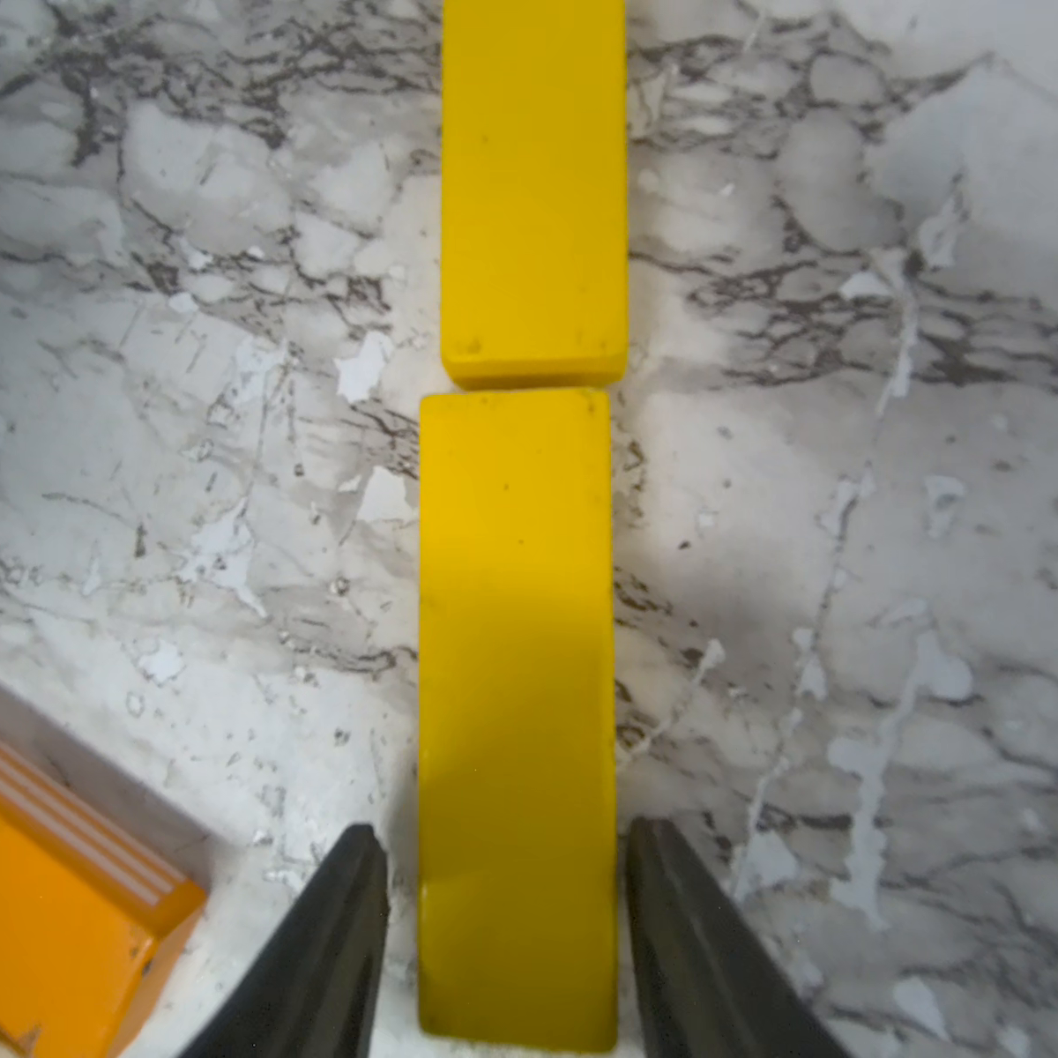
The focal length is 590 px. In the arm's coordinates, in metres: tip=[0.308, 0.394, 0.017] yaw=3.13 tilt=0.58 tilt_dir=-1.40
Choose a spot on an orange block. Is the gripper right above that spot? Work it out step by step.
Orange block: at (22, 894)
Going straight down, the gripper lands at: (496, 863)
Error right in the image ≈ -0.079 m
Error up in the image ≈ -0.007 m
Image right, in the arm's axes = (cos(yaw), sin(yaw)) = (cos(3.13), sin(3.13)) = (-1.000, 0.012)
Image up, in the arm's axes = (-sin(yaw), cos(yaw)) = (-0.012, -1.000)
Move = error right * image right + error up * image up = -0.079 * (-1.000, 0.012) + (-0.007) * (-0.012, -1.000) = (0.079, 0.006) m
Goal = tip + move = (0.308, 0.394) + (0.079, 0.006) = (0.387, 0.400) m
Distance to move = sqrt(0.079^2 + 0.006^2) = 0.079 m
Lined up (within 0.02 m)? 0.079 >= 0.02, so no
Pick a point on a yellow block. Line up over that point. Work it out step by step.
Yellow block: at (516, 465)
Going straight down, the gripper lands at: (496, 863)
Error right in the image ≈ 0.004 m
Error up in the image ≈ 0.058 m
Image right, in the arm's axes = (cos(yaw), sin(yaw)) = (cos(3.13), sin(3.13)) = (-1.000, 0.012)
Image up, in the arm's axes = (-sin(yaw), cos(yaw)) = (-0.012, -1.000)
Move = error right * image right + error up * image up = 0.004 * (-1.000, 0.012) + 0.058 * (-0.012, -1.000) = (-0.005, -0.058) m
Goal = tip + move = (0.308, 0.394) + (-0.005, -0.058) = (0.303, 0.336) m
Distance to move = sqrt((-0.005)^2 + (-0.058)^2) = 0.058 m
Lined up before the move (within 0.02 m)? 0.058 >= 0.02, so no
